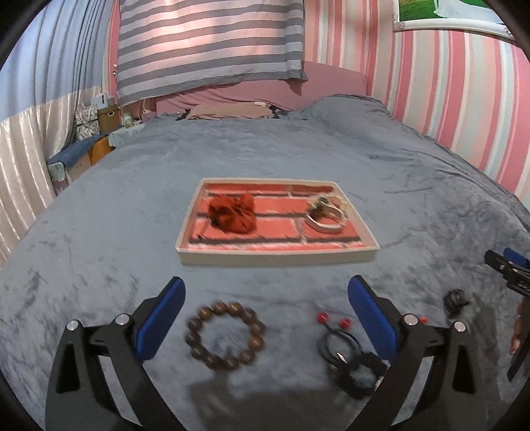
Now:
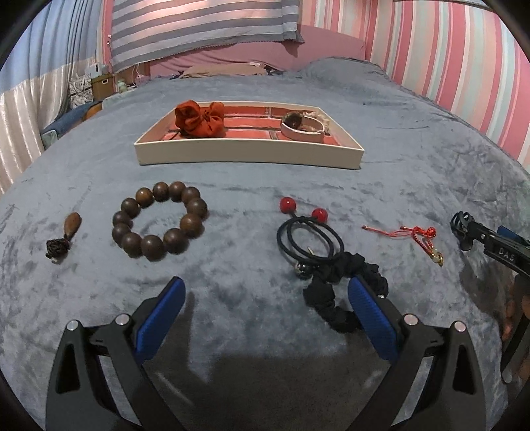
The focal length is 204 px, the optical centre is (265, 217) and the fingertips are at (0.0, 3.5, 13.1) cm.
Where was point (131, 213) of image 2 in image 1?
[196, 328]
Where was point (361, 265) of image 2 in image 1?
[374, 359]
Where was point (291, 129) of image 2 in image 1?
[315, 222]
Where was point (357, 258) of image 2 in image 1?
[372, 356]
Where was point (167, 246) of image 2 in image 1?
[242, 362]
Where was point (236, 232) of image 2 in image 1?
[288, 345]
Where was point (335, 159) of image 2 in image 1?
[354, 257]
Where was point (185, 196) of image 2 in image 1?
[245, 317]
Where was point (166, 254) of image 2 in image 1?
[240, 366]
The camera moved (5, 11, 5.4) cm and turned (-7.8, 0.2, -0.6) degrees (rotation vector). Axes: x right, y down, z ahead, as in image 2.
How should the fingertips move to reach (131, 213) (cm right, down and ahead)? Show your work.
In image 1: (196, 328)
Lens distortion: too large to triangulate
Estimated depth ≈ 17.0 cm
Right of the camera ≈ -13.3 cm
Down from the camera ≈ -0.4 cm
Offset = (right, down, depth) − fingertips = (-13.3, -0.4, 17.0) − (0.0, 3.5, 13.1) = (-13.3, -3.9, 3.9) cm
Would the fingertips close on that exact spot? no
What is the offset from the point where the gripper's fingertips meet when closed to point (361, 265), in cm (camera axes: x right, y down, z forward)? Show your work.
In image 1: (374, 359)
Lens distortion: too large to triangulate
Estimated depth ≈ 14.1 cm
Right of the camera ≈ 7.3 cm
Down from the camera ≈ 3.6 cm
Offset = (right, down, depth) − fingertips = (7.3, 3.6, 14.1) − (0.0, 3.5, 13.1) = (7.3, 0.1, 1.0) cm
Would the fingertips close on that exact spot? no
